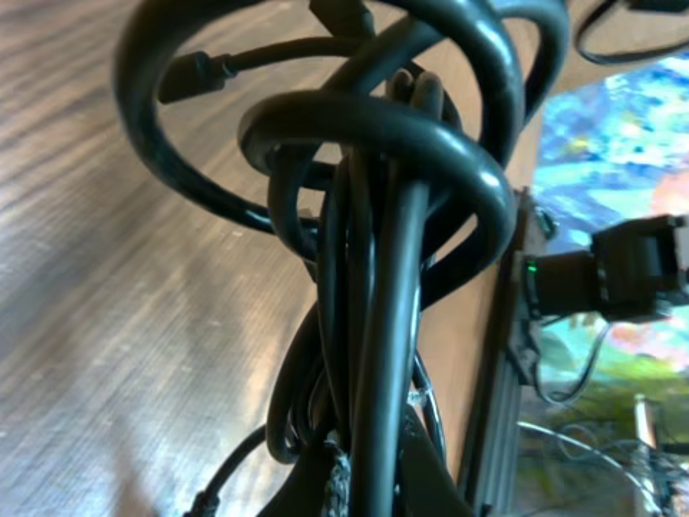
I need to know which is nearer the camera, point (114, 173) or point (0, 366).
Point (0, 366)
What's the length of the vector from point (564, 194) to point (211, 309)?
Around 101.6 centimetres
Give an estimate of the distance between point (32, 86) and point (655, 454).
Around 172.2 centimetres
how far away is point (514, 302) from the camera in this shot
Around 43.0 centimetres
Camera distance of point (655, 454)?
Around 134.8 centimetres
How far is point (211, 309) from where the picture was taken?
Around 20.1 centimetres
